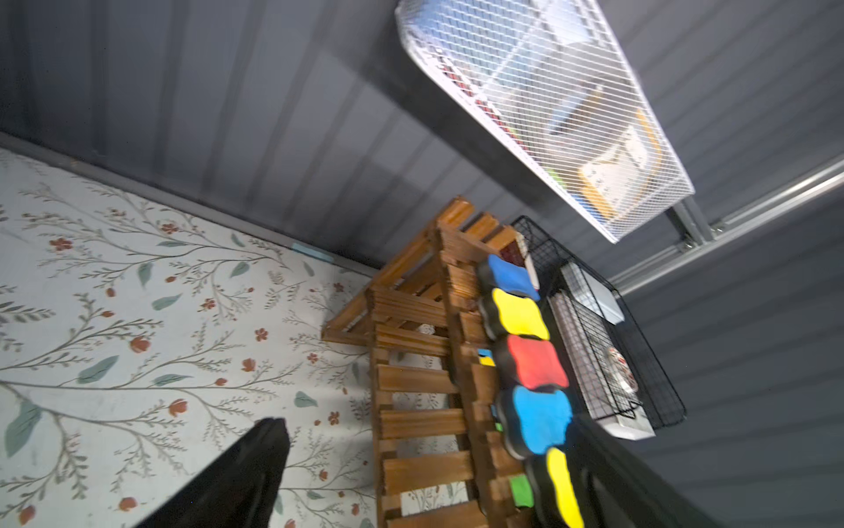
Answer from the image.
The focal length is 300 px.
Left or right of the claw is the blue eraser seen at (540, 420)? right
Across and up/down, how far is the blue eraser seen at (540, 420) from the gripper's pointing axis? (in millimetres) right: 78, down: 86
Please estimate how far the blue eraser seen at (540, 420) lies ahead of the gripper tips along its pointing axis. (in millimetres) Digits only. 69
